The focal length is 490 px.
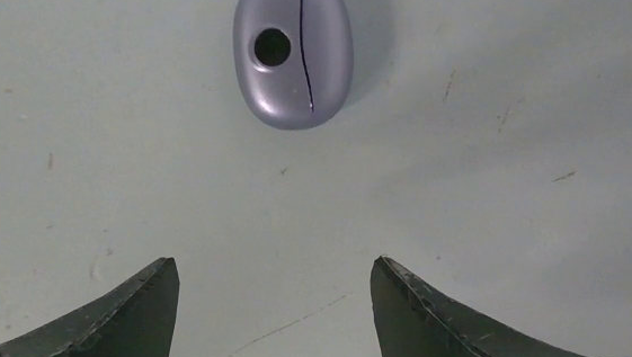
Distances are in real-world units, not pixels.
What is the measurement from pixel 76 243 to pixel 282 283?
9.9cm

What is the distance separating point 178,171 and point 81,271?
6.7 centimetres

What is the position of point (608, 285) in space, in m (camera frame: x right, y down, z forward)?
(0.137, 0.051, 0.236)

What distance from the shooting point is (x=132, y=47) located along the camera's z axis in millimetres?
212

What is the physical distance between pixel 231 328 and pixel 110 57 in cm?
13.6

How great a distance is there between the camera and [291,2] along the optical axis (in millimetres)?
192

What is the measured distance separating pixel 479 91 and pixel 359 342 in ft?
0.419

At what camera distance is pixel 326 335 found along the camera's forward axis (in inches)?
9.01

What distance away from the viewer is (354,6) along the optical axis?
218 millimetres

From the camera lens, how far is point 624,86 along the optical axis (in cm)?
22.9

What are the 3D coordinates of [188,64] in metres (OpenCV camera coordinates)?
(-0.057, -0.050, 0.215)

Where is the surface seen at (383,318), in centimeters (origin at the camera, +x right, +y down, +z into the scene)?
(1.8, 3.8, 13.2)

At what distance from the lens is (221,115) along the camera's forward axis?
0.217m

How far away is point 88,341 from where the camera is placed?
0.254ft

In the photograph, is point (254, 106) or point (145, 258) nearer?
point (254, 106)

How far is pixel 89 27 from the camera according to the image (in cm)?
21.0

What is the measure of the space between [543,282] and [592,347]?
4.2 centimetres

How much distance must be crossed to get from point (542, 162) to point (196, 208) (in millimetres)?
159

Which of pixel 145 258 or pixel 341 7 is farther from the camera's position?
pixel 145 258

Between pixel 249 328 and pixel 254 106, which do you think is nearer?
pixel 254 106

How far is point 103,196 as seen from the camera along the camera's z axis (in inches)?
8.53
